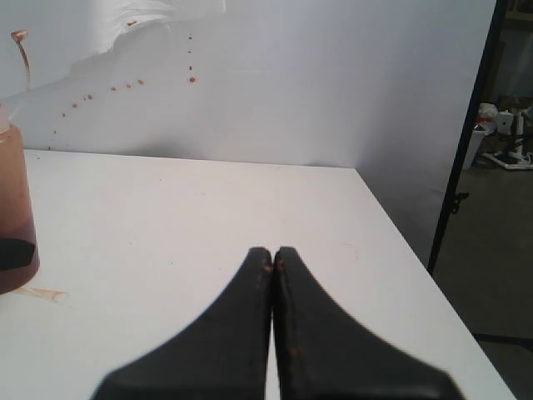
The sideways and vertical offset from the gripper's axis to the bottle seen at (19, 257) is 197 millimeters left and 99 millimeters down.
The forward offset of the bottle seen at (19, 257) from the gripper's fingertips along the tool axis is 192 millimeters.
